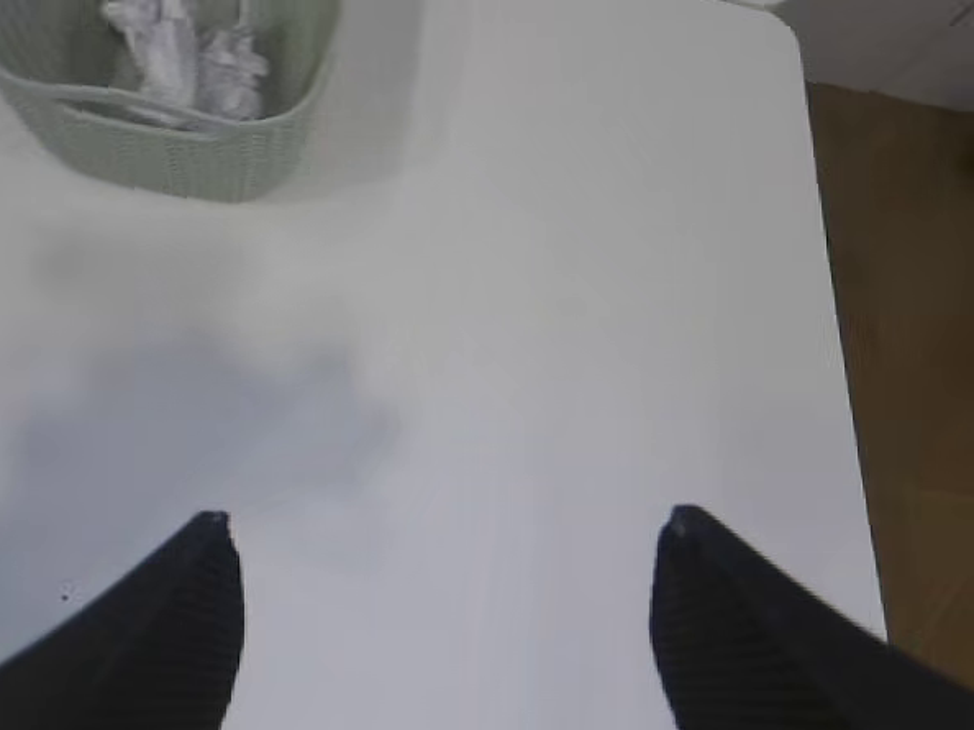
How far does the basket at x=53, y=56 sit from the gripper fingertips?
Estimated at 410 millimeters.

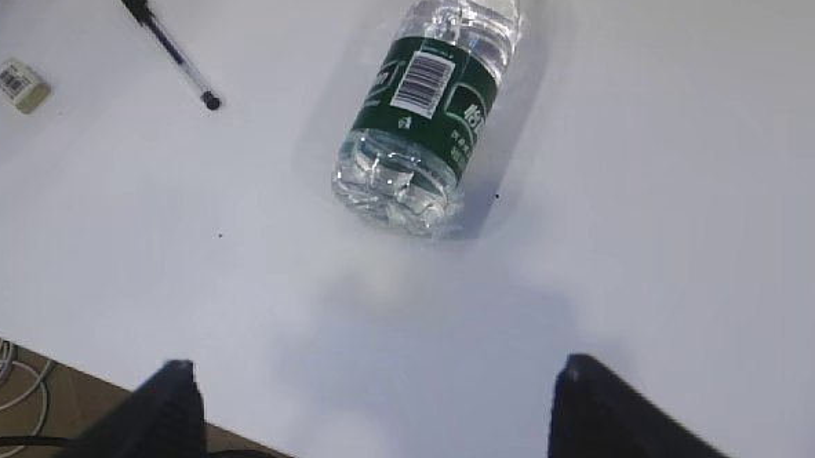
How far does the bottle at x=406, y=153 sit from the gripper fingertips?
Estimated at 201 millimeters.

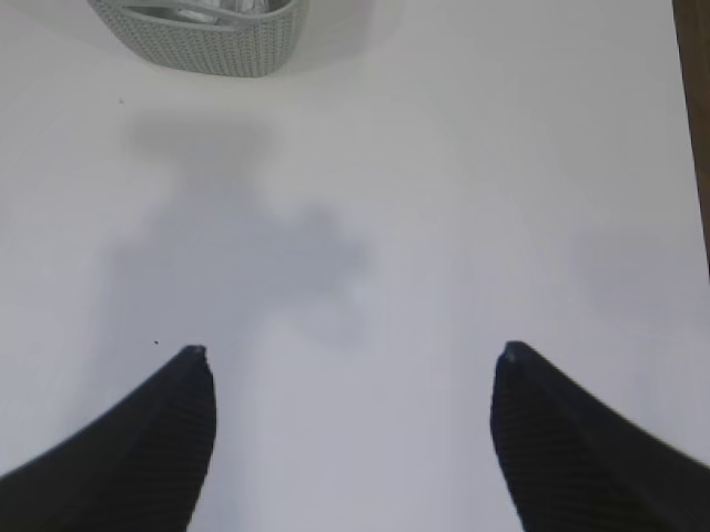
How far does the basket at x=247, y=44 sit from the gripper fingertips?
Estimated at 300 millimeters.

